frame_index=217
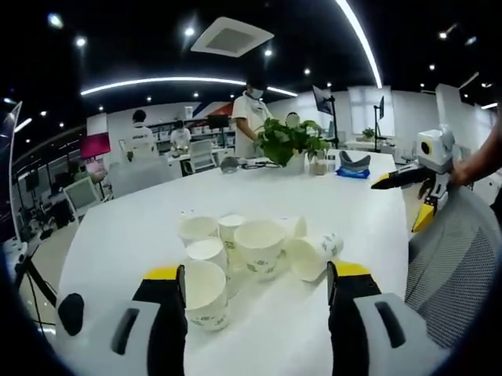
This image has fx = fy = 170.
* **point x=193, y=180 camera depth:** 1.0 m.
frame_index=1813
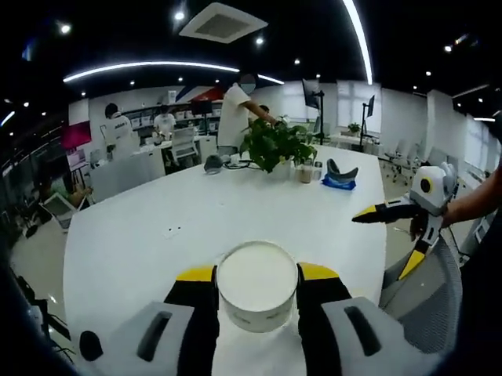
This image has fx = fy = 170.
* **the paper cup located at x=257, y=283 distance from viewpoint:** 0.1 m.
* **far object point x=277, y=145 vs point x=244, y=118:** Point x=244, y=118.
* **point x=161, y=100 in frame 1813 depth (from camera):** 4.3 m.
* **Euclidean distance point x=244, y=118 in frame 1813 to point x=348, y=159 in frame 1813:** 1.0 m.
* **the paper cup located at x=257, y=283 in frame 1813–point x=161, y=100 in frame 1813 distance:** 5.9 m.
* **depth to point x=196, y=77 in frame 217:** 3.2 m.
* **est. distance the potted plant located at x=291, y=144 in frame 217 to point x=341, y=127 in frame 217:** 5.4 m.
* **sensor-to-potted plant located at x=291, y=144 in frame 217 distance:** 0.8 m.
